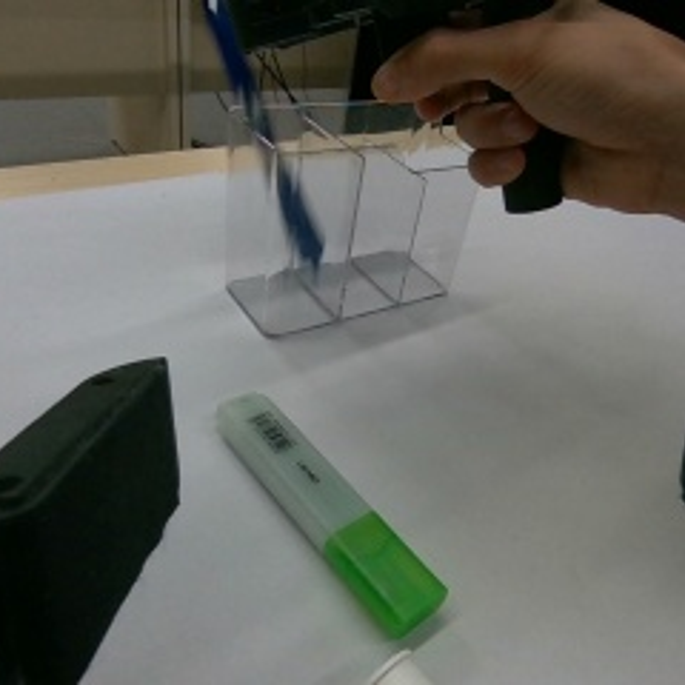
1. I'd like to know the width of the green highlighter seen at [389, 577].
around 2.3 centimetres
